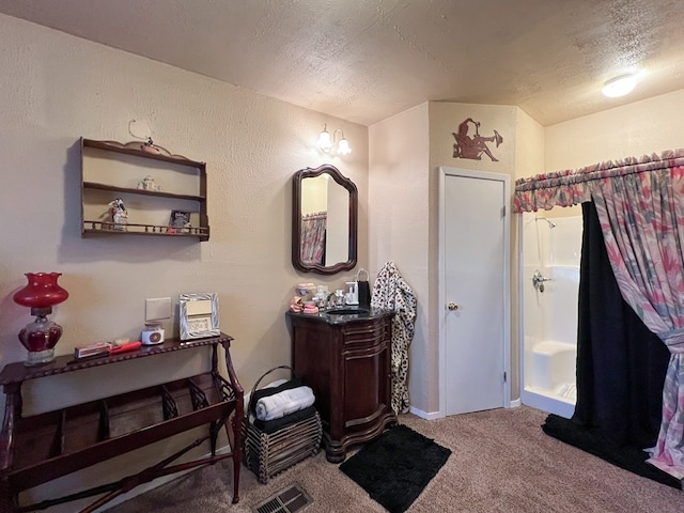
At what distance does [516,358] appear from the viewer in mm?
2801

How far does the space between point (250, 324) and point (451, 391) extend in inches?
66.5

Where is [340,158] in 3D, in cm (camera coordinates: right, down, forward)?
(-1, -85, 277)

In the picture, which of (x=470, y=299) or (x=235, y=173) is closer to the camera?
(x=235, y=173)

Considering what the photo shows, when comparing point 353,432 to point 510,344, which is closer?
point 353,432

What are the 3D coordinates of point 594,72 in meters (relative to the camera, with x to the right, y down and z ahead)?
(1.68, -1.23, 2.13)

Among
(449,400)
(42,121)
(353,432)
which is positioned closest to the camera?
(42,121)

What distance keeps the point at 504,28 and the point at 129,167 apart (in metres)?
2.19

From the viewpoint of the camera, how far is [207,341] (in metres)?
1.80

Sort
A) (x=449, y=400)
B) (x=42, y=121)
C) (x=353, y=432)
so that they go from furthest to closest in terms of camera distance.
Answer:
1. (x=449, y=400)
2. (x=353, y=432)
3. (x=42, y=121)

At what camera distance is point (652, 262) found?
2.06 m

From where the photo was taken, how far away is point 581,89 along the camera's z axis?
238cm

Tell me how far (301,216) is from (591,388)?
99.0 inches

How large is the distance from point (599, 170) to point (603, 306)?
0.97 meters

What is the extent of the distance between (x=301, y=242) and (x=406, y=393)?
4.96ft

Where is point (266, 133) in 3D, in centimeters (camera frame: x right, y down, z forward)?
(-56, -91, 236)

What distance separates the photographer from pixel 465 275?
8.61ft

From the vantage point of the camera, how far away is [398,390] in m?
2.58

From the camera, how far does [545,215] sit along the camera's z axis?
3.15m

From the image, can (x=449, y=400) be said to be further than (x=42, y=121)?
Yes

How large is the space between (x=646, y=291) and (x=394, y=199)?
1828 mm

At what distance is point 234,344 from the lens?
2.19 m

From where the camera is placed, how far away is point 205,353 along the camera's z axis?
2.09 metres
